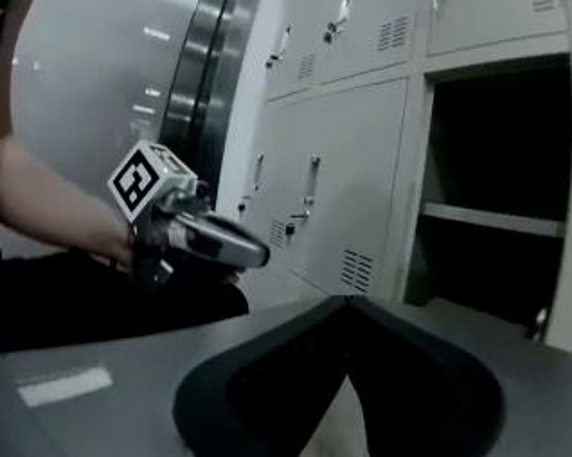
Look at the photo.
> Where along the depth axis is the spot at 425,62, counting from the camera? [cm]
approx. 34.3 centimeters
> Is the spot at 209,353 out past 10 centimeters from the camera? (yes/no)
no
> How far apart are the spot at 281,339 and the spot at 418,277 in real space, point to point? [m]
approx. 0.417 meters
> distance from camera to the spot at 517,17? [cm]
approx. 20.6 centimeters
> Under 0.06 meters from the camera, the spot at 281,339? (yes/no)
no
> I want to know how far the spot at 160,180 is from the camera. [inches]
approx. 11.1 inches
